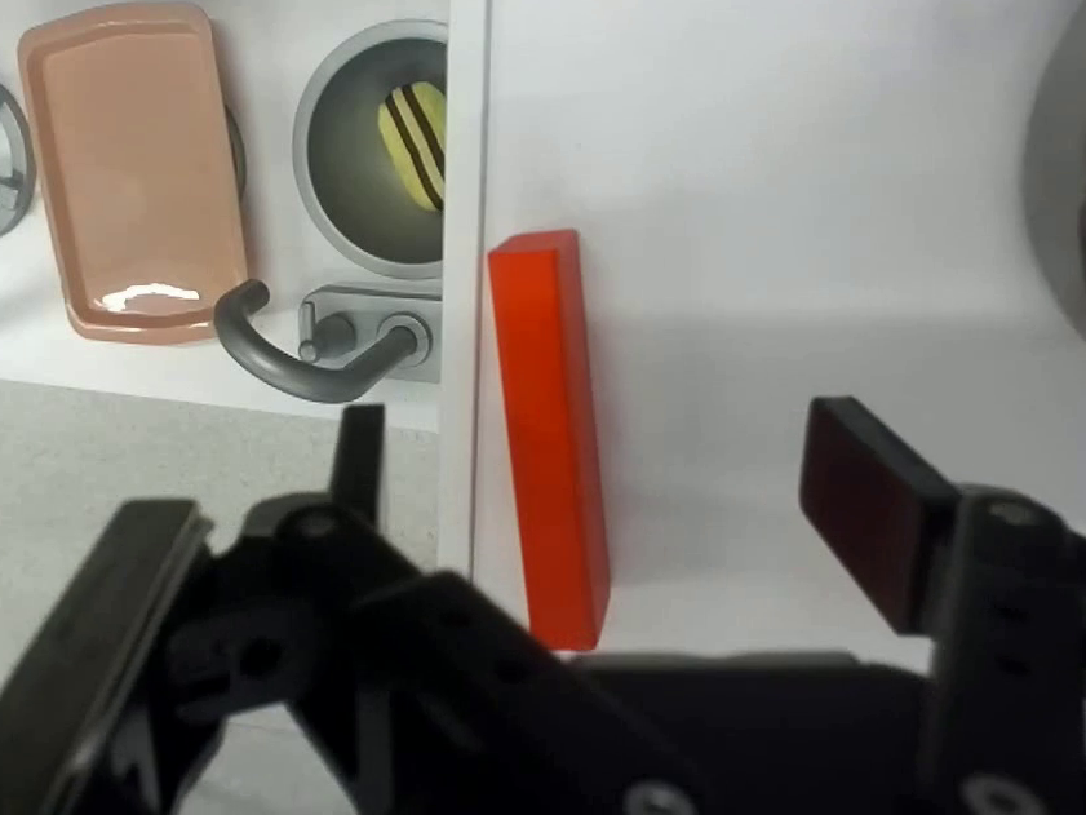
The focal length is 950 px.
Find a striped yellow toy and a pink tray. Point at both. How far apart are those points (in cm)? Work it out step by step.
Striped yellow toy: pixel (417, 145), depth ≈ 63.9 cm
Pink tray: pixel (140, 169), depth ≈ 65.8 cm
Gap in the image plane ≈ 19.4 cm
Depth gap = 65.8 − 63.9 = 1.9 cm
Total distance = √(gap in the image plane² + depth gap²) = √(19.4² + 1.9²) = 19.5 cm
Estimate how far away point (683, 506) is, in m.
0.230
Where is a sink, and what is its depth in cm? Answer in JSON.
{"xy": [371, 234], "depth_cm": 64.8}
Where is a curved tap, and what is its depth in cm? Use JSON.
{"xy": [307, 376], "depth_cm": 50.2}
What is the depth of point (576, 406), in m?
0.205
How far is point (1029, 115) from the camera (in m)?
0.190
